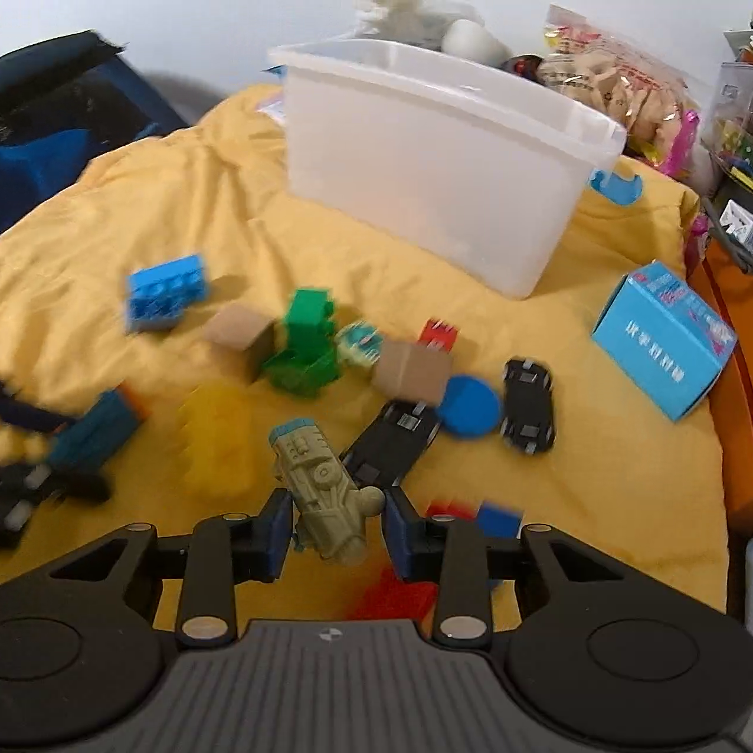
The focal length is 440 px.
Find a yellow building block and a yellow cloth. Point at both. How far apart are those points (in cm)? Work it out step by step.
Yellow building block: at (216, 419), depth ≈ 19.5 cm
Yellow cloth: at (629, 480), depth ≈ 21.3 cm
Gap across the image ≈ 22.9 cm
Depth gap = 21.3 - 19.5 = 1.8 cm
Distance = sqrt(gap across the image^2 + depth gap^2) = sqrt(22.9^2 + 1.8^2) = 23.0 cm
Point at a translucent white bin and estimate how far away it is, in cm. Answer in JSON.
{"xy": [461, 158], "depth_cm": 25.0}
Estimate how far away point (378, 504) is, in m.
0.14
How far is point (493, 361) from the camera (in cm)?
26.4
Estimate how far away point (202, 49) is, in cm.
70.1
